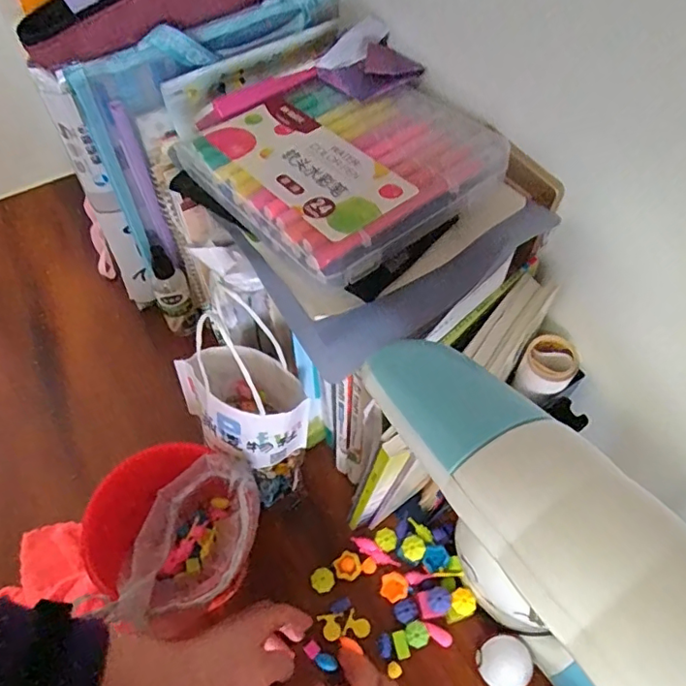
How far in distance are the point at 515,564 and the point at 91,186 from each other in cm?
50.8

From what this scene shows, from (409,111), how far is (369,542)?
401 millimetres

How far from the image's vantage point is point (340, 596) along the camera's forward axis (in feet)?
1.780

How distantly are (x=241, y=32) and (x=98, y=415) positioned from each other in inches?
18.56

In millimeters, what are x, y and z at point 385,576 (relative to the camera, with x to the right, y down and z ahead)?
(41, 228, 545)

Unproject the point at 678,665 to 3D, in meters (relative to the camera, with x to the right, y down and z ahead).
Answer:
(0.101, 0.097, 0.168)

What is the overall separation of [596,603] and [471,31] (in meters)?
0.609

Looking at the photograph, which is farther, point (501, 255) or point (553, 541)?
point (501, 255)

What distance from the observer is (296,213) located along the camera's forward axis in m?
0.369

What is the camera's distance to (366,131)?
16.70 inches

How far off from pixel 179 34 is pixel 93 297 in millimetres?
418

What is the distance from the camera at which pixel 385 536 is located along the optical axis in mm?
562

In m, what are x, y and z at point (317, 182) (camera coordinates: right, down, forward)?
(-0.018, -0.109, 0.380)

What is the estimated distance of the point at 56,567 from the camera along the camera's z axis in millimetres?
545

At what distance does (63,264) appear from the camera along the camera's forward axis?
767 millimetres

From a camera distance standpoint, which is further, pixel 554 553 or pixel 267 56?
pixel 267 56

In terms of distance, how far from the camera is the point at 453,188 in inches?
14.99

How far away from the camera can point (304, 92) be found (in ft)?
1.498

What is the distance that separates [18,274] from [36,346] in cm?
11.3

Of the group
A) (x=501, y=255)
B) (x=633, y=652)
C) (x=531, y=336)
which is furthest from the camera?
(x=531, y=336)

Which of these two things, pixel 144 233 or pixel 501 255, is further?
pixel 144 233

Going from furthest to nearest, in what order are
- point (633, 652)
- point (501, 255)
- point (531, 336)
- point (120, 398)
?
point (120, 398) → point (531, 336) → point (501, 255) → point (633, 652)

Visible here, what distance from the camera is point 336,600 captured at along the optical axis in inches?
21.32
